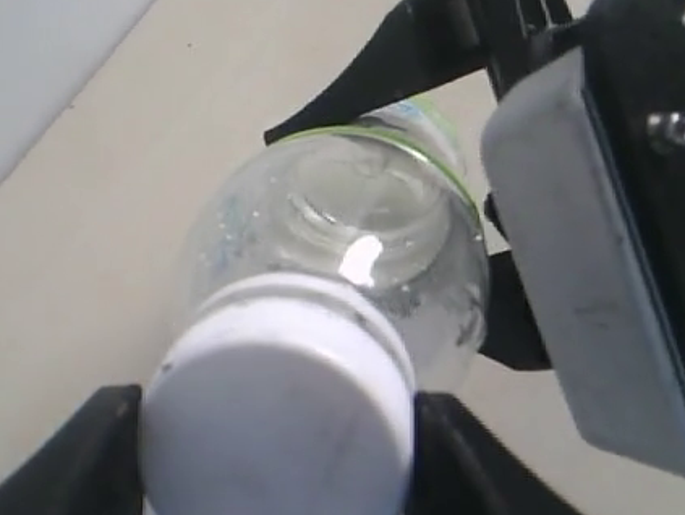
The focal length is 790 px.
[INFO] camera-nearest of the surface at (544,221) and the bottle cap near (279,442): The bottle cap near (279,442).
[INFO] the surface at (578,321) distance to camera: 142 millimeters.
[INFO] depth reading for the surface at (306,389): 104 millimeters.
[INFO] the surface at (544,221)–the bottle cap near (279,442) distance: 61 millimeters.
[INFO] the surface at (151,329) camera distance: 333 millimeters.
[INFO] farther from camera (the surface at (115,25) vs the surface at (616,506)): The surface at (115,25).
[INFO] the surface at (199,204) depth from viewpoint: 347 millimeters.
